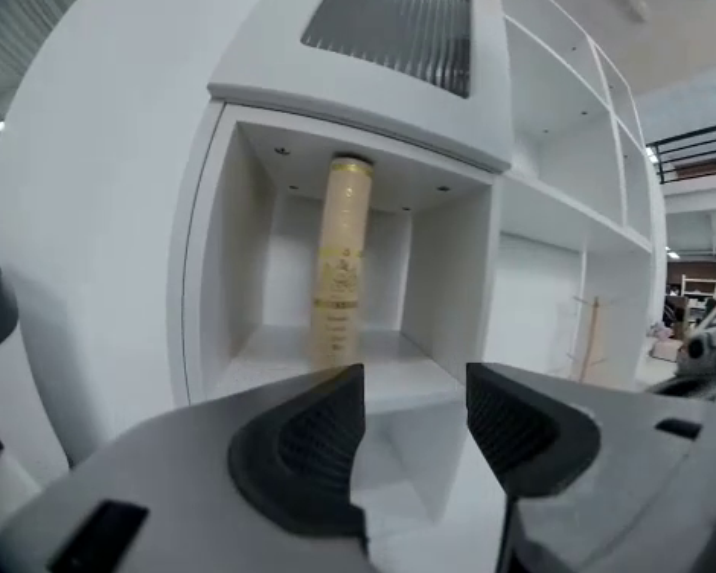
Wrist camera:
Query: Could you estimate how far the surface at (433,400) is from the camera? Roughly is fine. Reply in plain English.
Result: Looks like 22 cm.
Query: Quick one: depth of the surface at (428,125)? Roughly is fine. Reply in plain English.
Result: The camera is 17 cm from the surface at (428,125).
Query: Is the surface at (415,326) located more distant from the camera compared to the surface at (527,256)? (yes/no)
Result: no
